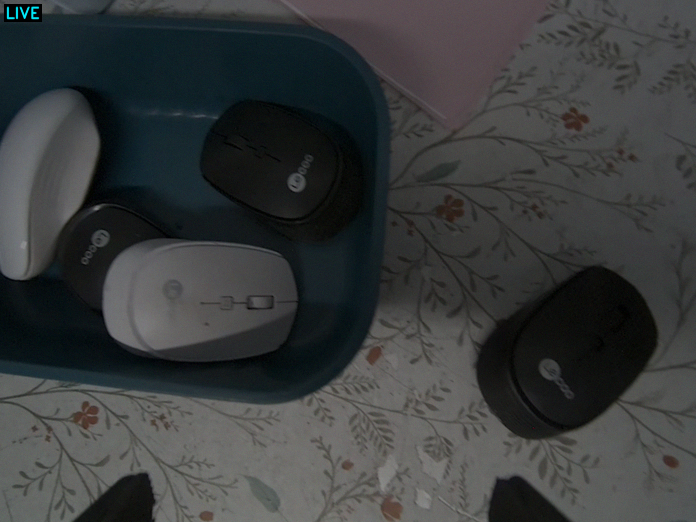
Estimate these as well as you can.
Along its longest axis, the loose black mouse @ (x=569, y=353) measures 9.9 cm.
